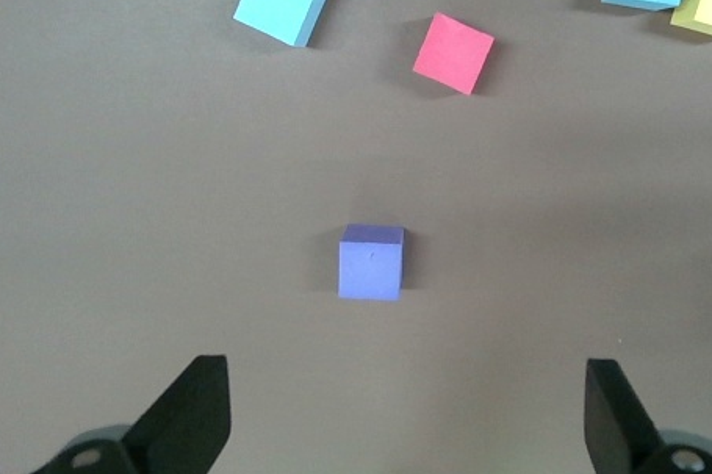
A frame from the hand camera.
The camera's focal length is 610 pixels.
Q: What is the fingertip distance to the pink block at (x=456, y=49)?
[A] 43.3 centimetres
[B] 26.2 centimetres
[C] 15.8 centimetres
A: A
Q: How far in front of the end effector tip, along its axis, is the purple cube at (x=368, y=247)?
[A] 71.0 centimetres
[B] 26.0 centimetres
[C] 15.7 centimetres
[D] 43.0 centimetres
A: D
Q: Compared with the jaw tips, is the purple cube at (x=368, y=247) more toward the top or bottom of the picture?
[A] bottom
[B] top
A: B
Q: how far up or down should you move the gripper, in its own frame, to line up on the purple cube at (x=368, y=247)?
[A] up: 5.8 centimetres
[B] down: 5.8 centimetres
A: B
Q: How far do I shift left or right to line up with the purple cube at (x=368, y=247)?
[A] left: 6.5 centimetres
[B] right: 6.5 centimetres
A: A
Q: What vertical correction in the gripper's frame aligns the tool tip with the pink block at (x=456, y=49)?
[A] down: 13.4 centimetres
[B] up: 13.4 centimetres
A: B
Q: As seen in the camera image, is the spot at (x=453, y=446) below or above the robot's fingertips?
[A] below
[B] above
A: A
